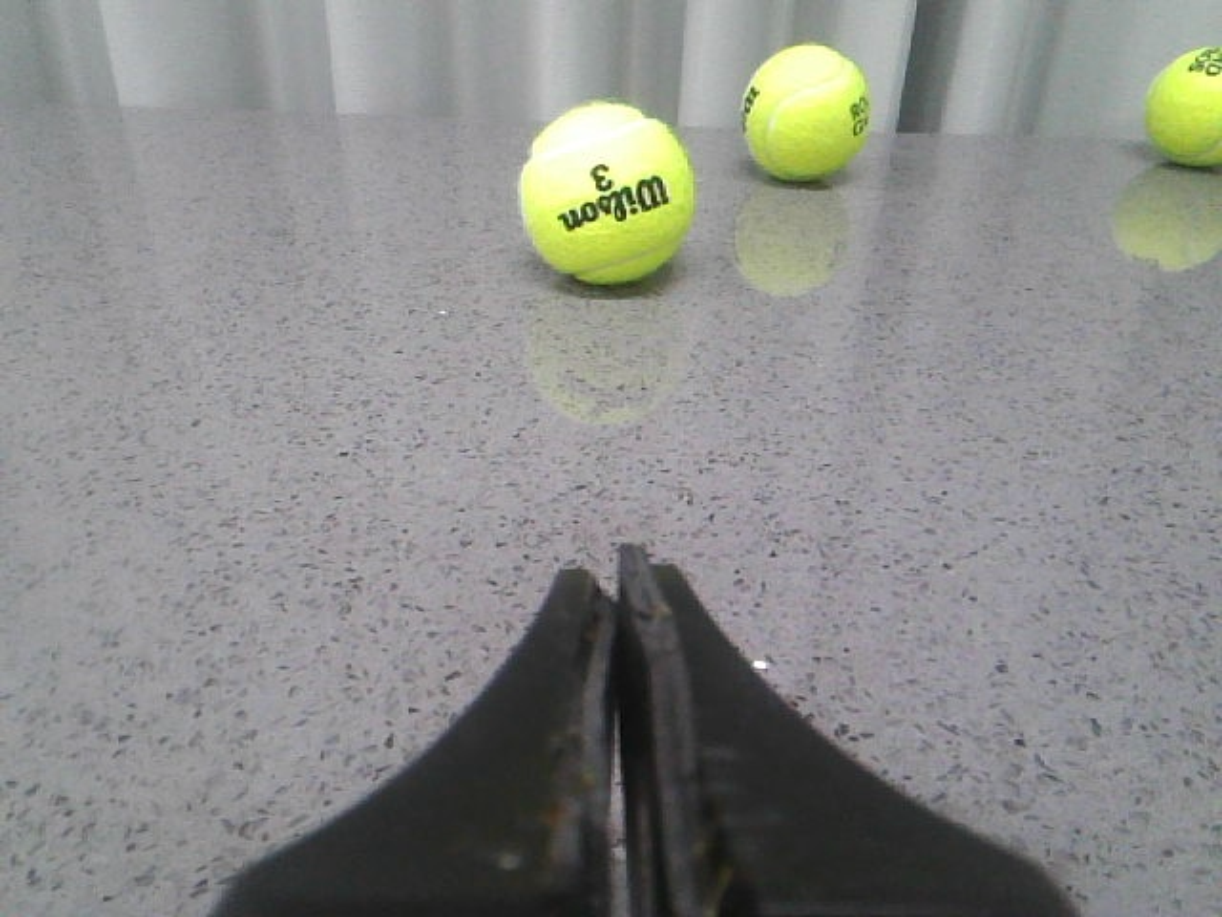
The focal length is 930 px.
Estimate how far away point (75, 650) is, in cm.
19.6
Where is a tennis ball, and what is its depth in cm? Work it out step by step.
Position in the image: (608, 182)
Opposite edges: (607, 102), (607, 283)
Size in pixels = 283 - 102 = 181 px
Actual size ≈ 6.8 cm
Distance = focal length · actual size / size in pixels = 930 · 6.8 / 181 = 34.9 cm
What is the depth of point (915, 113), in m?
0.649
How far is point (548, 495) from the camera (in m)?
0.248
